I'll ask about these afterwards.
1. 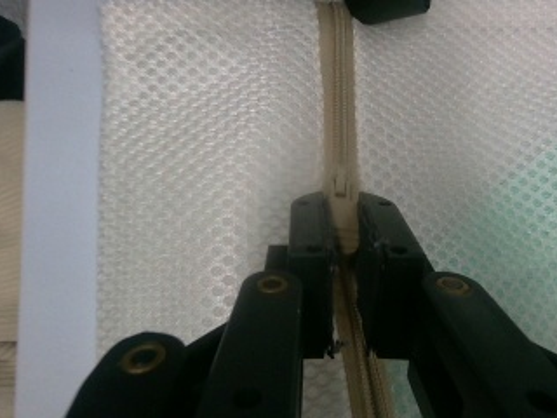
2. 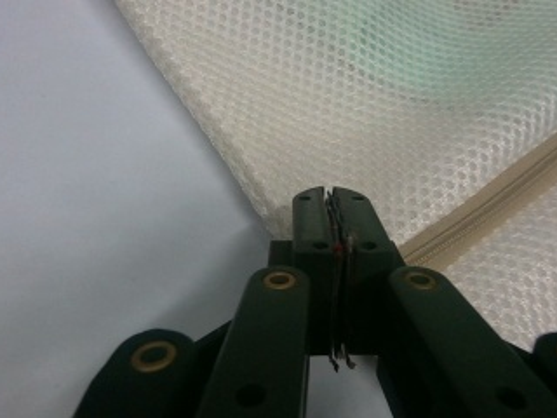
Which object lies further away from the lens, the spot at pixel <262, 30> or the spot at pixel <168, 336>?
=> the spot at pixel <262, 30>
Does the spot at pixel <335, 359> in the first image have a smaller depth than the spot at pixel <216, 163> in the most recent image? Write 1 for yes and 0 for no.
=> 1
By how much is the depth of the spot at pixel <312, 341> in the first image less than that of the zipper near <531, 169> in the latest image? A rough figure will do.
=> 4 cm
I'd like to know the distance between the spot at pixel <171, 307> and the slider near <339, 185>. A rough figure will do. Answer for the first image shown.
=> 7 cm
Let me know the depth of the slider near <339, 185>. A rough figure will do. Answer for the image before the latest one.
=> 11 cm
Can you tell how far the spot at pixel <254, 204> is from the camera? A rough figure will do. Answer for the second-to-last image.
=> 13 cm
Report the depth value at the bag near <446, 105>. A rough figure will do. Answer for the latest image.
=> 13 cm
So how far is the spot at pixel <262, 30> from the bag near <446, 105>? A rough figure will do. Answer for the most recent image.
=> 7 cm
